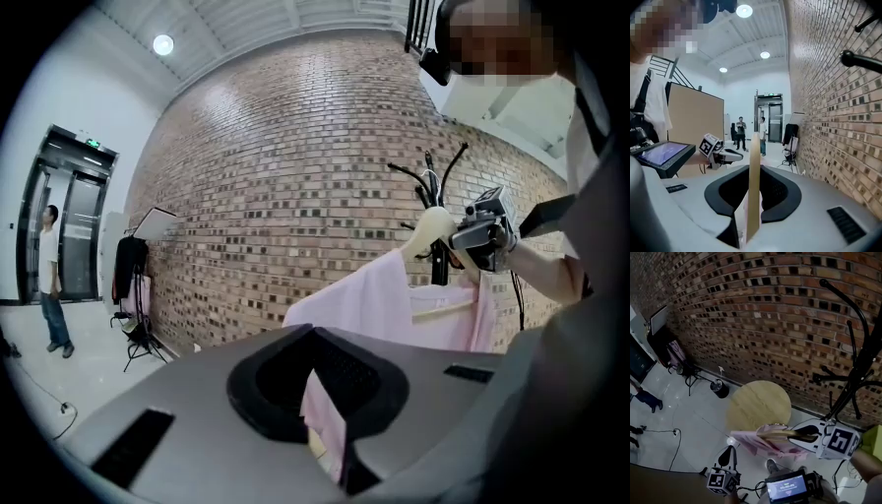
Between pixel column 209, row 172 and pixel column 249, row 317, the one that comes first in depth is pixel column 249, row 317.
From the lens, pixel column 245, row 317 is about 105.2 centimetres away.
Straight-line distance, pixel column 249, row 317 to pixel column 245, row 317: 4.1 centimetres.
